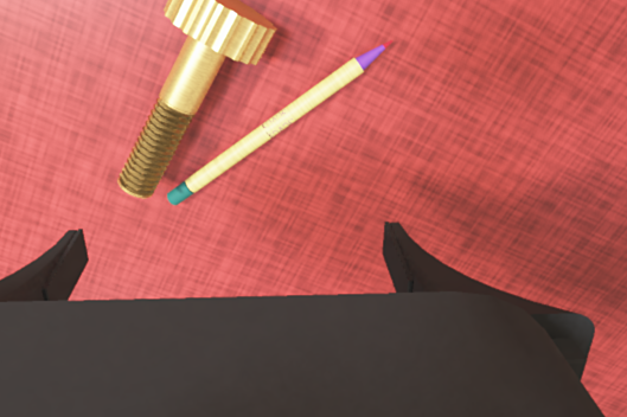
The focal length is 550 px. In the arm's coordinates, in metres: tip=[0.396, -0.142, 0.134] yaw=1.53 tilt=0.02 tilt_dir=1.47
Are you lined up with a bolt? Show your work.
Bolt: pixel (192, 72)
Going straight down, the gripper lands at: (242, 87)
Gap right in the picture ≈ -0.022 m
Gap up in the picture ≈ 0.016 m
Picture right, in the arm's axes = (cos(yaw), sin(yaw)) = (cos(1.53), sin(1.53)) = (0.041, 0.999)
Picture up, in the arm's axes = (-sin(yaw), cos(yaw)) = (-0.999, 0.041)
Move = gap right × picture right + gap up × picture up = -0.022 × (0.041, 0.999) + 0.016 × (-0.999, 0.041) = (-0.017, -0.021) m
New position = tip + move = (0.396, -0.142) + (-0.017, -0.021) = (0.379, -0.163) m
Length of the move = √((-0.017)² + (-0.021)²) = 0.027 m
Lined up (within 0.02 m)? 0.027 ≥ 0.02, so no
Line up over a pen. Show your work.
Pen: pixel (275, 124)
Going straight down, the gripper lands at: (242, 87)
Gap right in the picture ≈ 0.016 m
Gap up in the picture ≈ -0.018 m
Picture right, in the arm's axes = (cos(yaw), sin(yaw)) = (cos(1.53), sin(1.53)) = (0.041, 0.999)
Picture up, in the arm's axes = (-sin(yaw), cos(yaw)) = (-0.999, 0.041)
Move = gap right × picture right + gap up × picture up = 0.016 × (0.041, 0.999) + (-0.018) × (-0.999, 0.041) = (0.019, 0.015) m
New position = tip + move = (0.396, -0.142) + (0.019, 0.015) = (0.415, -0.127) m
Length of the move = √(0.019² + 0.015²) = 0.024 m
Lined up before moving (within 0.02 m)? 0.024 ≥ 0.02, so no
